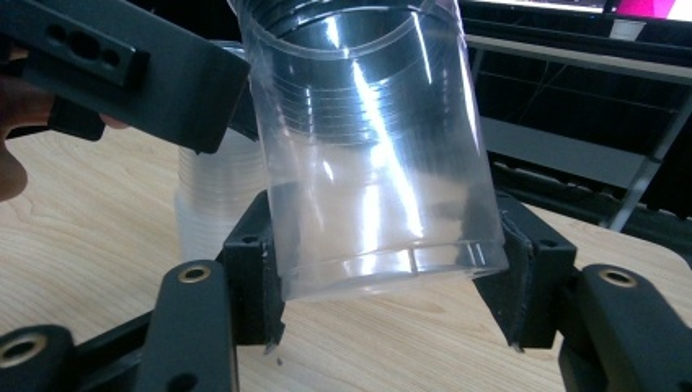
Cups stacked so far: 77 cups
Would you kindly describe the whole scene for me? A black gripper is around a clear plastic cup, with more translucent cups stacked behind it. On the left, a hand is partly visible beside another black device. A dark area with a metal frame can be seen in the background.
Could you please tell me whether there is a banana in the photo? No, there is no banana in view.
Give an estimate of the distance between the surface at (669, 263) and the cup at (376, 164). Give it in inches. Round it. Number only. 19
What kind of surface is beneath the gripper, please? It is a light tabletop with a wood-grain look.
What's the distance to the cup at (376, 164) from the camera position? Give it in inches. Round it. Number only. 3
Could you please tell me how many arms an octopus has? An octopus has eight arms.
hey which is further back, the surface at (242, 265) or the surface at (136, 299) surface at (136, 299)
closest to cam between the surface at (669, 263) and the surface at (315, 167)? surface at (315, 167)
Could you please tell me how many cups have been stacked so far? So far, 77 cups have been stacked.
